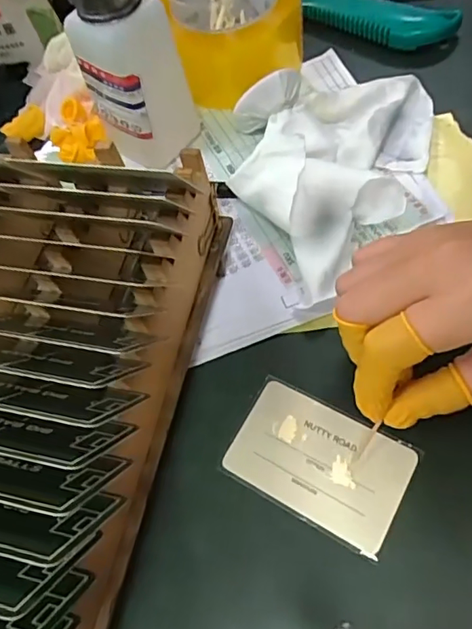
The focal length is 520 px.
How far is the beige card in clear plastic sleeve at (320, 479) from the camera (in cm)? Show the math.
Edges: (239, 430), (398, 509)
Physical span ≈ 9.0 cm
Span in the image = sqrt((398 - 239)^2 + (509 - 430)^2) = 178 px
Depth = focal length * physical span / span in the image = 520 * 9.0 / 178 = 26.3 cm
